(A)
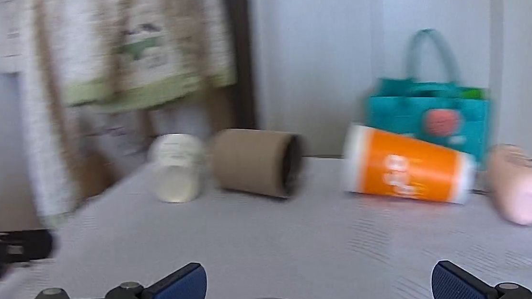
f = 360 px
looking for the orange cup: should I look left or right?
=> right
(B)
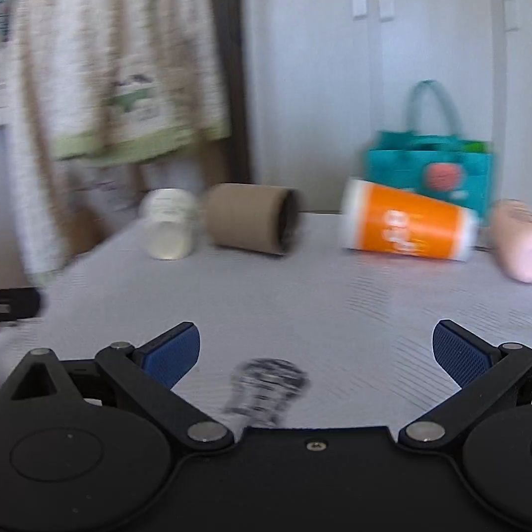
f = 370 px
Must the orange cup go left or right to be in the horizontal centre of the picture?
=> left
